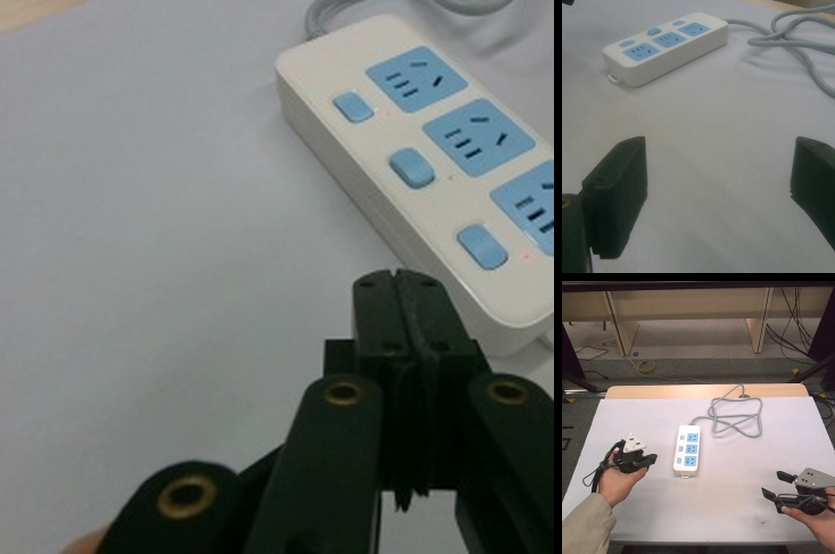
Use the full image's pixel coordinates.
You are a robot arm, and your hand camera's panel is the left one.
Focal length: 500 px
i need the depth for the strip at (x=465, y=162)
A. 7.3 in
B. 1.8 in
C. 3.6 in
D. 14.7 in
A. 7.3 in
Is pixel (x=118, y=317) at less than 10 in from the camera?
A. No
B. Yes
B. Yes
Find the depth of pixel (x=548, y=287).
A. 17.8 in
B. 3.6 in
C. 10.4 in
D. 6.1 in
D. 6.1 in
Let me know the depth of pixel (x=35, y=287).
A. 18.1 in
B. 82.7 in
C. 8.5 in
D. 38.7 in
C. 8.5 in
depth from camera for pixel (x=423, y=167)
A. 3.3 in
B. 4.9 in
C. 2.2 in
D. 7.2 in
D. 7.2 in
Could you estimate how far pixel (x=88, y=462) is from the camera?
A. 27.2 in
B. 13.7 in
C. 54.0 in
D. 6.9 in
D. 6.9 in
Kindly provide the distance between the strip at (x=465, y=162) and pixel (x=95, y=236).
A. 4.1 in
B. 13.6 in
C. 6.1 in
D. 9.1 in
C. 6.1 in
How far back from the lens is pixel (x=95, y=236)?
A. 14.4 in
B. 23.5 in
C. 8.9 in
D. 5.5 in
C. 8.9 in
